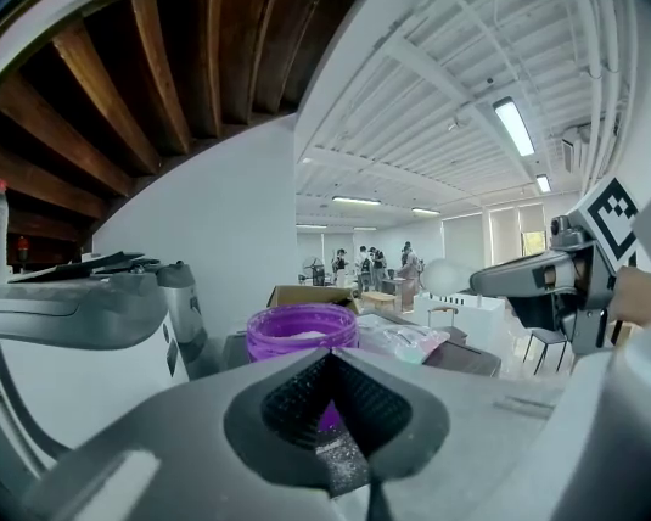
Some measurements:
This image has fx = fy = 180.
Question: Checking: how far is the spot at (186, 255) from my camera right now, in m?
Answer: 1.170 m

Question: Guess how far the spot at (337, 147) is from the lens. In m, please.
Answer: 2.258 m

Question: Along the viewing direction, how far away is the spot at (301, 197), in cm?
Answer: 376.5 cm

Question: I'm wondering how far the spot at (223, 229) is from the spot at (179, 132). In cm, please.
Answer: 74.5 cm

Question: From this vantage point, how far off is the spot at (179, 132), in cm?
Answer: 83.3 cm

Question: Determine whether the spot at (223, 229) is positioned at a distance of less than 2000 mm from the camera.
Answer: yes

